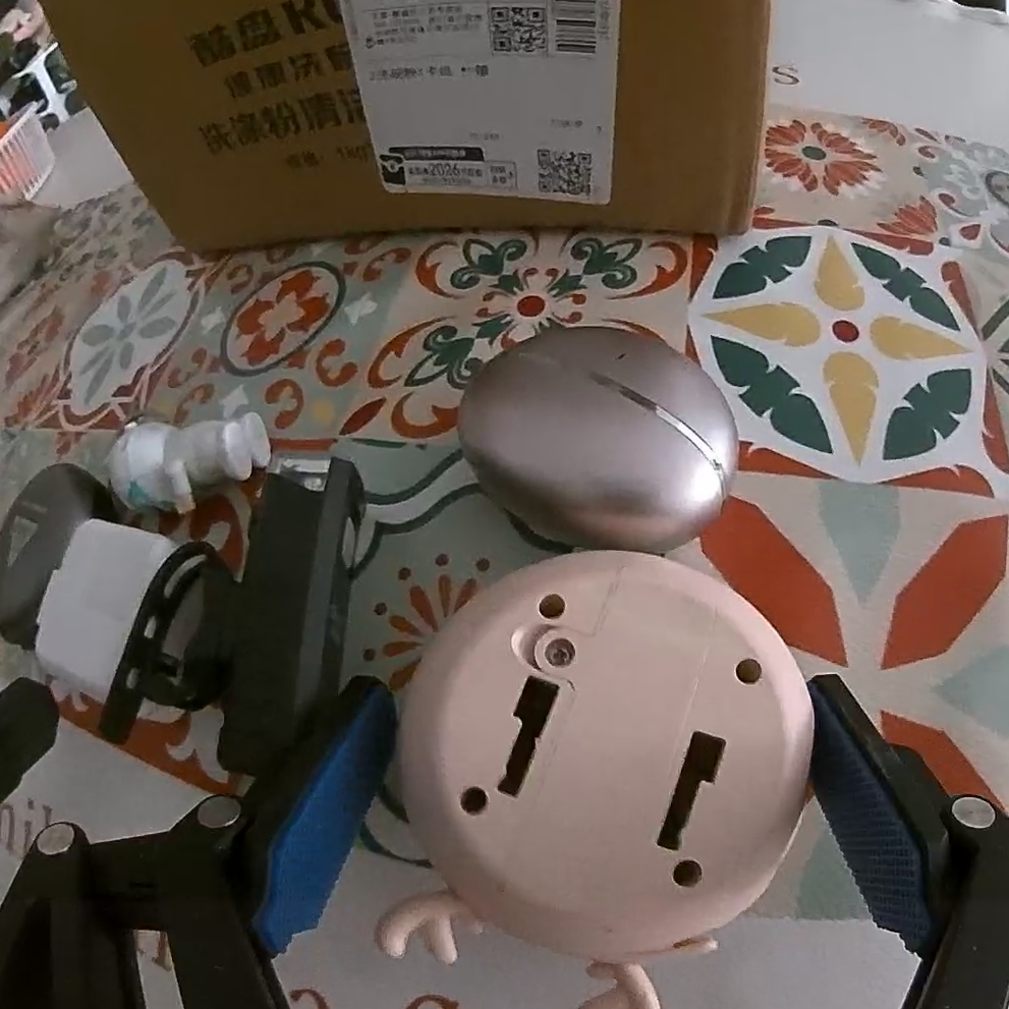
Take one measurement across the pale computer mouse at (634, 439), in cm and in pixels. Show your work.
Physical size ≈ 6.0 cm
Opposite edges: (459, 427), (737, 447)
Apparent size = √((737 − 459)² + (447 − 427)²) = 279 px
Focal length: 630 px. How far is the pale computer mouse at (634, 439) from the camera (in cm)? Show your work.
Distance = focal length × physical size / apparent size = 630 × 6.0 / 279 = 13.5 cm
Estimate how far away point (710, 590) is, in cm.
10.3
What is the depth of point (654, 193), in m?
0.166
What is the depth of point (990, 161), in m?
0.202
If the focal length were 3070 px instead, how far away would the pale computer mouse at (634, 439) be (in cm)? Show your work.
Distance = focal length × physical size / apparent size = 3070 × 6.0 / 279 = 66.0 cm
